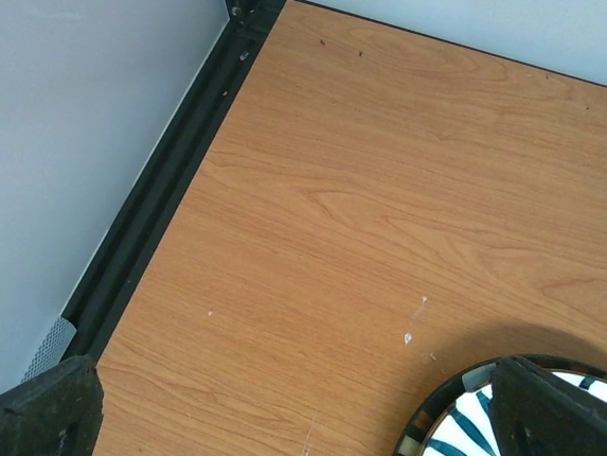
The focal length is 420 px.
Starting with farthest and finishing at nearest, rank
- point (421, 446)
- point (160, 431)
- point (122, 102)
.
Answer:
point (122, 102) → point (160, 431) → point (421, 446)

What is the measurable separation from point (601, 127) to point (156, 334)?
1.411 feet

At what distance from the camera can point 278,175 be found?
375mm

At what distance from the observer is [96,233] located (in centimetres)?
39.3

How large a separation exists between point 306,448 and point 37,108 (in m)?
0.31

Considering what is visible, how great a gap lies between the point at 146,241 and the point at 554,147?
1.247 feet

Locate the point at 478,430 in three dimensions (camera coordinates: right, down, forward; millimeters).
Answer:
(119, 138, 283)

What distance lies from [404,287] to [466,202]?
0.10 m

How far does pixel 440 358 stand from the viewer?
1.057 ft

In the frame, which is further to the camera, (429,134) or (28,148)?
(429,134)

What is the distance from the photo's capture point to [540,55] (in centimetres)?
40.5

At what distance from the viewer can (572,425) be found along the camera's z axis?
0.07 metres

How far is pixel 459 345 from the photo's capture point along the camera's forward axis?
0.33 metres

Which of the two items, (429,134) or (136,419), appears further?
(429,134)

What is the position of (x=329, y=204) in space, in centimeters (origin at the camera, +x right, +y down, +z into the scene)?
(2.3, -2.1, 36.5)

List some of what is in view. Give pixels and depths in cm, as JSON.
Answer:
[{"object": "bench", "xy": [378, 187], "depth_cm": 36.9}]

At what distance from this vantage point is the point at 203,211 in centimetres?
36.6

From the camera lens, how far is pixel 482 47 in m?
0.42
